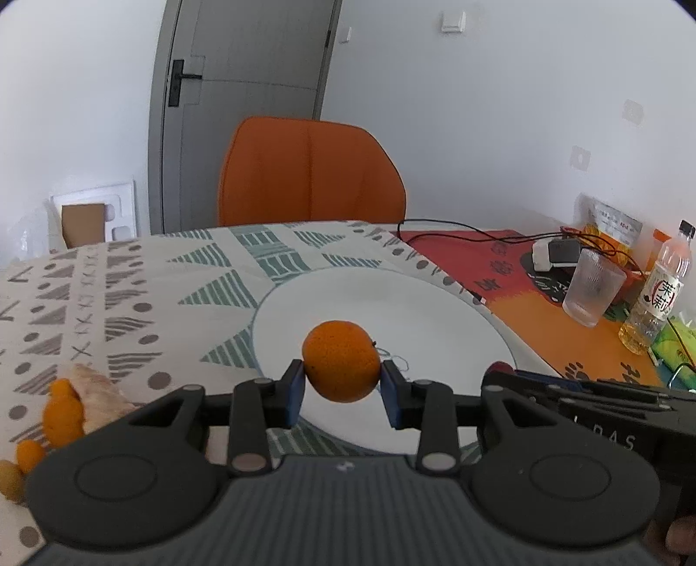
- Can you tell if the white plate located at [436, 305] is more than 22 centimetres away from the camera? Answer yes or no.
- Yes.
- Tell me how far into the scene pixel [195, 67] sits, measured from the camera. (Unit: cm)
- Around 109.8 centimetres.
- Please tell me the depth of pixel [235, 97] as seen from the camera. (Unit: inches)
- Around 50.5 inches.
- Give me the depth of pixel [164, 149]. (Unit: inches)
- Around 48.6 inches.
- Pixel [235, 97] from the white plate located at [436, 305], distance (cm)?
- Around 148.7 centimetres.
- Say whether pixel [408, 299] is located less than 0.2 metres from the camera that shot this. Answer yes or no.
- No.
